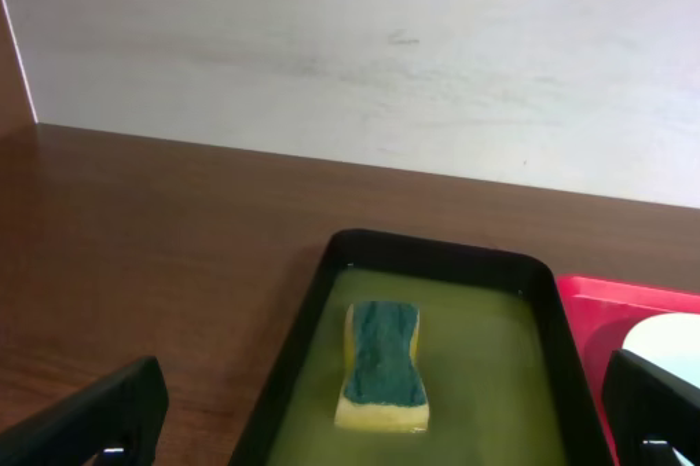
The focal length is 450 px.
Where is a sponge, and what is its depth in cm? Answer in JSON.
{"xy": [381, 402], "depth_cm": 25.5}
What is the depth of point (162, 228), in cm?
43.5
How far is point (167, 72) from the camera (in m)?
0.61
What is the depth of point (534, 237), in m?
0.50
